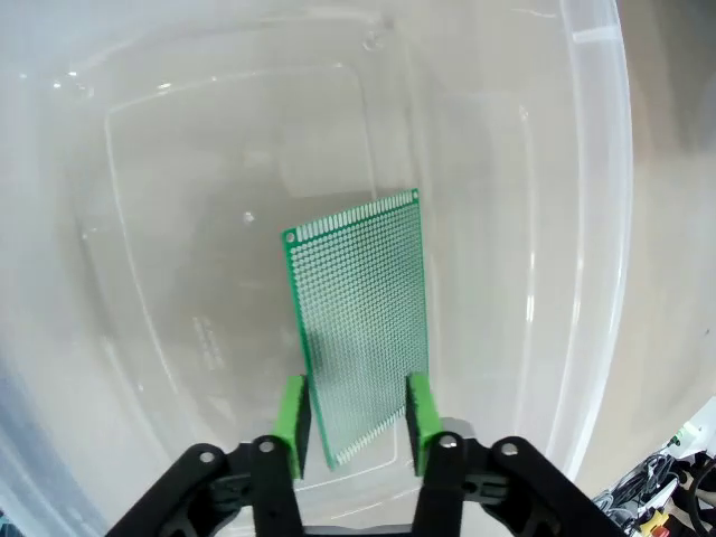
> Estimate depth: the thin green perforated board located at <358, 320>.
Around 17.6 centimetres.
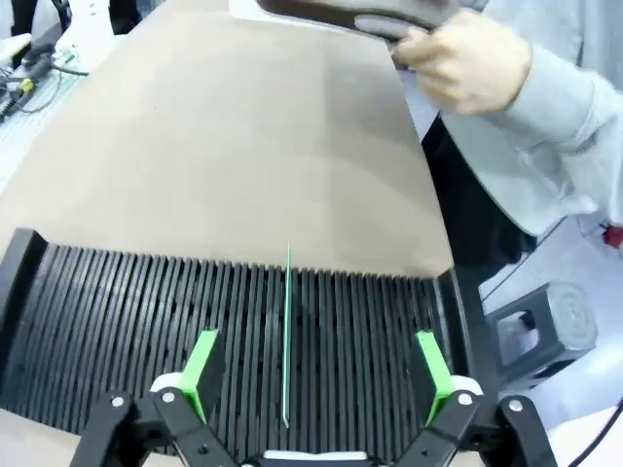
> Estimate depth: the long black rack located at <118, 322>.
Around 26.8 centimetres.
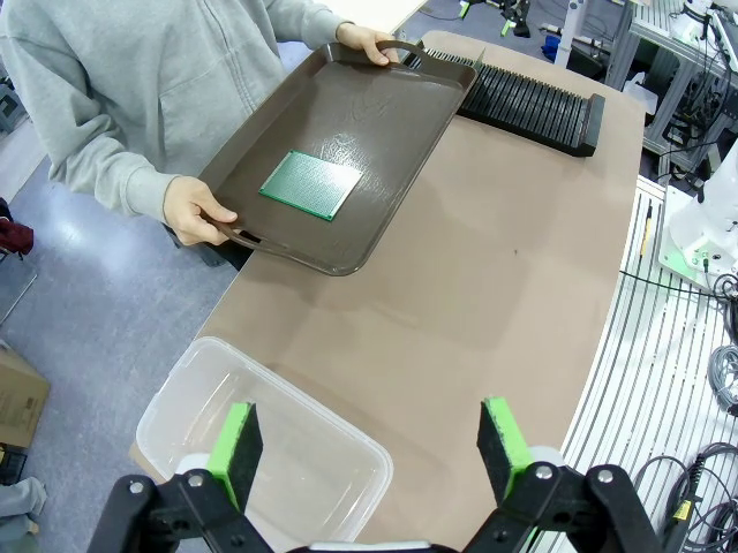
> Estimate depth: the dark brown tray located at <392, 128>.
Around 55.7 centimetres.
